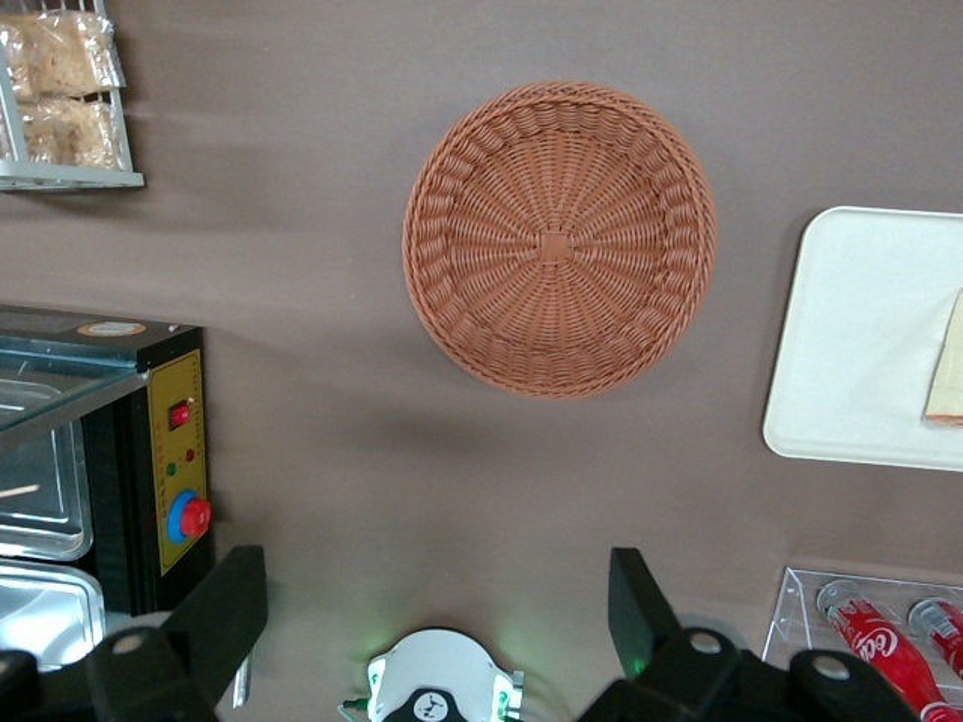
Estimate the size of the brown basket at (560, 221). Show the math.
True size ≈ 29.1 cm
Edge pixels: (559, 83), (559, 396)
Size in the image = 396 − 83 = 313 px
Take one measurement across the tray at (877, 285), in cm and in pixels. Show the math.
True size ≈ 27.1 cm
Edge pixels: (861, 462), (879, 210)
Size in the image = √((879 − 861)² + (462 − 210)²) = 253 px
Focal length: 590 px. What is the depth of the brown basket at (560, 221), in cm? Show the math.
Depth = focal length × true size / size in the image = 590 × 29.1 / 313 = 54.9 cm
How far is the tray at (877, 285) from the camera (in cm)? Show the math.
Depth = focal length × true size / size in the image = 590 × 27.1 / 253 = 63.2 cm
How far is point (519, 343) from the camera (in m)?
0.621
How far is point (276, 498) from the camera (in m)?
0.714
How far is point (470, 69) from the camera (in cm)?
56.6
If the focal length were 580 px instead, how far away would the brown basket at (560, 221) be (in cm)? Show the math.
Depth = focal length × true size / size in the image = 580 × 29.1 / 313 = 53.9 cm
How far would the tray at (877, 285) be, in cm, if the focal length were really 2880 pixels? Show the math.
Depth = focal length × true size / size in the image = 2880 × 27.1 / 253 = 308.5 cm
